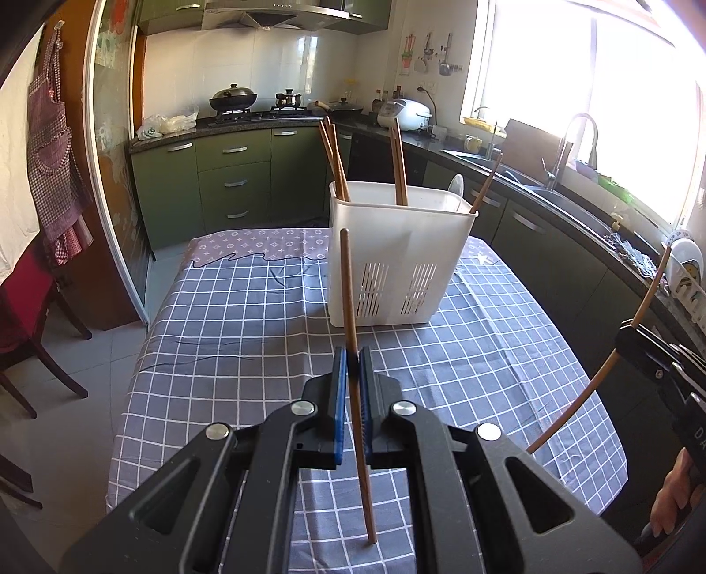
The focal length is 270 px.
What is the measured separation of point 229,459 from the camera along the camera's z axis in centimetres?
5.9

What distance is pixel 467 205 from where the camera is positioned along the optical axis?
260 mm

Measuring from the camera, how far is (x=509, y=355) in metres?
0.308

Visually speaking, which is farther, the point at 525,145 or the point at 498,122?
the point at 498,122

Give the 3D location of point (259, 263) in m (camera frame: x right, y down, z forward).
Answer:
(-0.141, -0.039, 0.402)

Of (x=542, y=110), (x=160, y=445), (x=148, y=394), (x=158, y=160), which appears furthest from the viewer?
(x=158, y=160)

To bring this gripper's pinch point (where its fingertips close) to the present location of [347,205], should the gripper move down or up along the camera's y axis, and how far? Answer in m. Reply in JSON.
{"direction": "up", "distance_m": 0.104}

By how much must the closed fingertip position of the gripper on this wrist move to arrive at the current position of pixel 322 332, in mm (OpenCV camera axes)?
(-32, 15, 182)

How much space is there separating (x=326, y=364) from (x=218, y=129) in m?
1.539

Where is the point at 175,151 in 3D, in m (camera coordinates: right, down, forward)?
(-0.984, -0.775, 1.145)

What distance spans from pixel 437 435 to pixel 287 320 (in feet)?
0.897

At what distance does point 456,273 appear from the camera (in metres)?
0.432

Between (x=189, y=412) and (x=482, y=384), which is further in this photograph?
(x=482, y=384)

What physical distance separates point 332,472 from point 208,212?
5.587ft

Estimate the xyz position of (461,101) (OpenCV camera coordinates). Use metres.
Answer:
(0.669, -1.136, 1.253)

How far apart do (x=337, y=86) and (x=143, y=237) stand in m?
1.887

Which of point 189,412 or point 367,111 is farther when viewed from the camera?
point 367,111

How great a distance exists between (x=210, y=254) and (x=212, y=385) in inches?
9.77

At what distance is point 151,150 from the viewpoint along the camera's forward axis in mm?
1053

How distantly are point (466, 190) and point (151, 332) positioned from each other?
39.67 inches

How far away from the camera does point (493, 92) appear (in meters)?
1.135

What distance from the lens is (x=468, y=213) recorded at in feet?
0.795

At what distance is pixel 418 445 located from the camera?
0.063m

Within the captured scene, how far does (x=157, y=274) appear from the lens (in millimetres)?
1384

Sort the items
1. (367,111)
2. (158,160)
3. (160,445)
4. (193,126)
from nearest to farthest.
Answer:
1. (160,445)
2. (158,160)
3. (193,126)
4. (367,111)

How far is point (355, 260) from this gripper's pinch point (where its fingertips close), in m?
0.140

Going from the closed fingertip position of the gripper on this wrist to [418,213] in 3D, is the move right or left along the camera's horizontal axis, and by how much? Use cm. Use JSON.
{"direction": "right", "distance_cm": 6.0}
